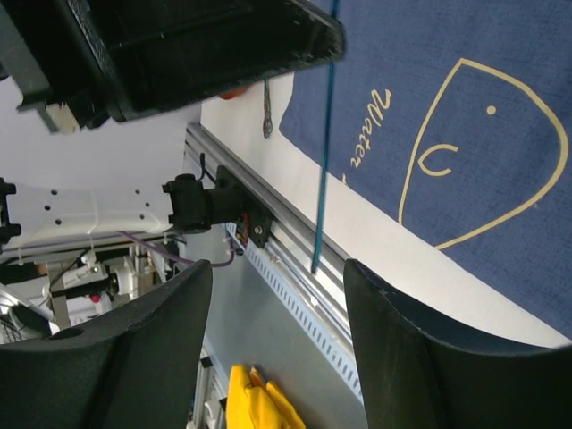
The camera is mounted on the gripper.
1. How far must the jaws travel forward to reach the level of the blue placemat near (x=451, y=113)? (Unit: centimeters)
17.0
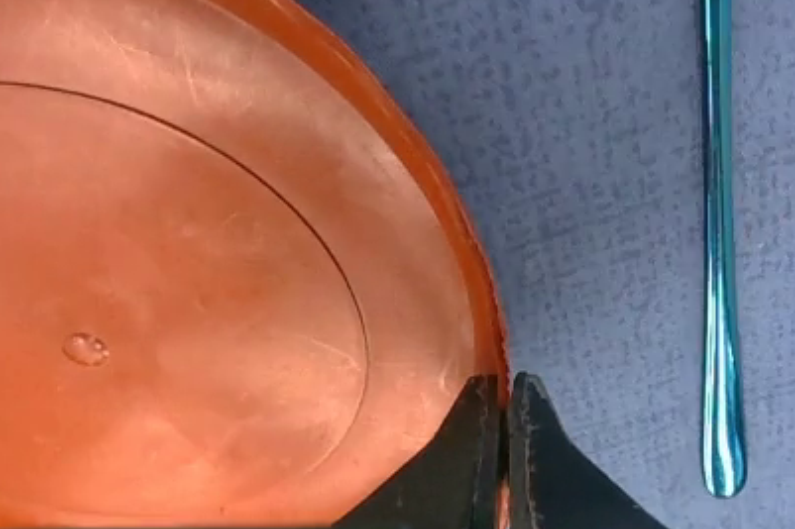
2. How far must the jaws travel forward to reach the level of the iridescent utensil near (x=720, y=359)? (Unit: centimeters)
1.6
